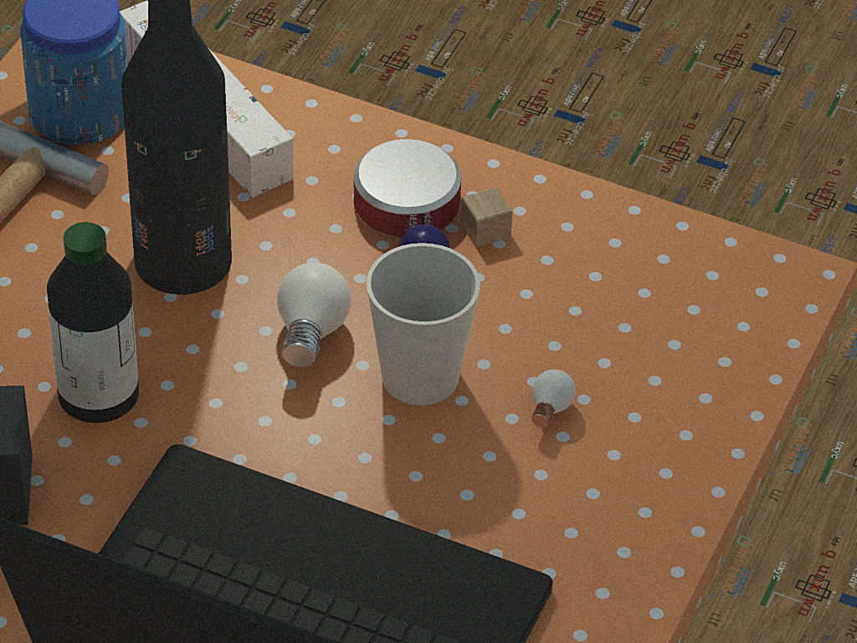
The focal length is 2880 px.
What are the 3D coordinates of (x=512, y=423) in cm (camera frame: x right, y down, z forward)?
(6.2, 7.6, 213.7)

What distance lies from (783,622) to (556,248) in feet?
2.391

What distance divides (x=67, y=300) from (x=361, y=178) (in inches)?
12.39

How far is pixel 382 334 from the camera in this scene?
209.9 centimetres

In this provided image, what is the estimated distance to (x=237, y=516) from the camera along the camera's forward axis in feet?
6.738

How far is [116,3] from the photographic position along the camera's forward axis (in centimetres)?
228.0

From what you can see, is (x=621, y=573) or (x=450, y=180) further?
(x=450, y=180)

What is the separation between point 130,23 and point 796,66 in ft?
4.118

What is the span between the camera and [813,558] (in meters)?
2.906

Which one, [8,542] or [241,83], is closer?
[8,542]

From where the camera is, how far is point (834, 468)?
2988 millimetres

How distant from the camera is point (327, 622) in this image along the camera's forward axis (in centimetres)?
199.0

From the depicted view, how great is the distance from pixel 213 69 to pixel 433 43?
4.444 feet

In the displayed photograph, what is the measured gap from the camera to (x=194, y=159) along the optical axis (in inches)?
83.47

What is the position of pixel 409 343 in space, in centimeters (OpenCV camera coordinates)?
(-1.4, 1.6, 208.6)

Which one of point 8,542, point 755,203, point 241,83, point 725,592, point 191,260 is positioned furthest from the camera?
point 755,203

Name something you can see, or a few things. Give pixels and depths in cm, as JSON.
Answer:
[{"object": "bulb", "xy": [551, 395], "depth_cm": 212.2}, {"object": "cube", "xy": [486, 217], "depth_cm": 224.3}]

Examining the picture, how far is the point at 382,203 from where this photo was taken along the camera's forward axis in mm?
2245
